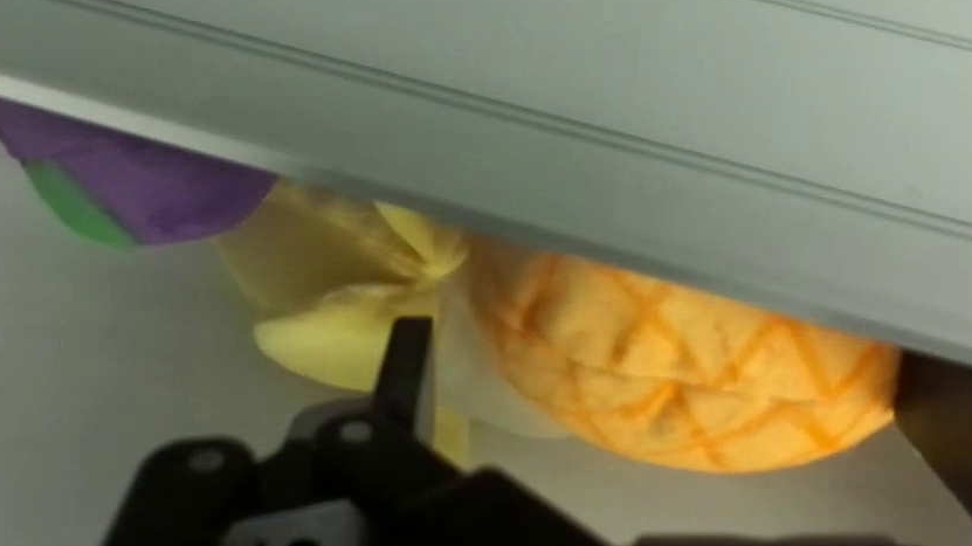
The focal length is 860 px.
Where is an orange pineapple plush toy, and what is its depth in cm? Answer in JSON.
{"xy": [691, 380], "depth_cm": 15.6}
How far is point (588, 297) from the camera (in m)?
0.163
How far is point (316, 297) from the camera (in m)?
0.231
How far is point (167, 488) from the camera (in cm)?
10.3
